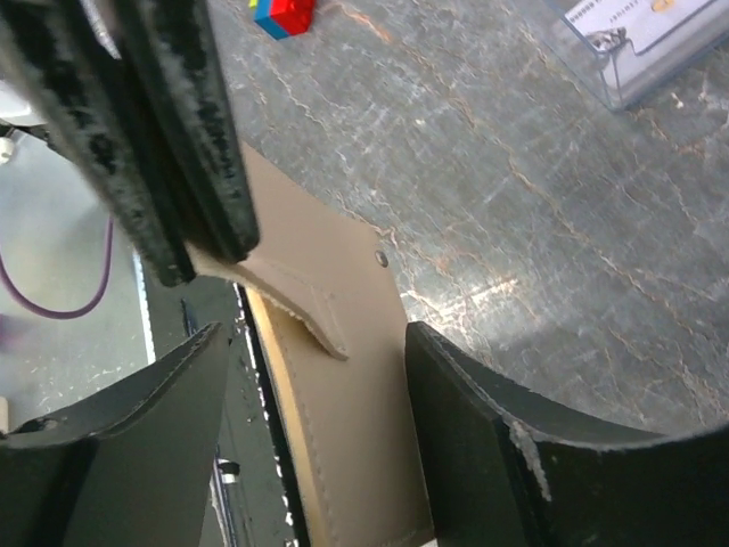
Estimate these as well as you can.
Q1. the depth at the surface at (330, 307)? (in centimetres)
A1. It's roughly 12.2 centimetres from the lens.

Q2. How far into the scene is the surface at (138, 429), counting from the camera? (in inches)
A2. 2.8 inches, roughly.

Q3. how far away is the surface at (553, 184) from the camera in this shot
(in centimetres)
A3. It's 30.0 centimetres away.

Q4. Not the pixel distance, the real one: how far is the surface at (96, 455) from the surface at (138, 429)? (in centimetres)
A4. Just about 1.4 centimetres.

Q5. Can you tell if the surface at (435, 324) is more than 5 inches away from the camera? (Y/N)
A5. Y

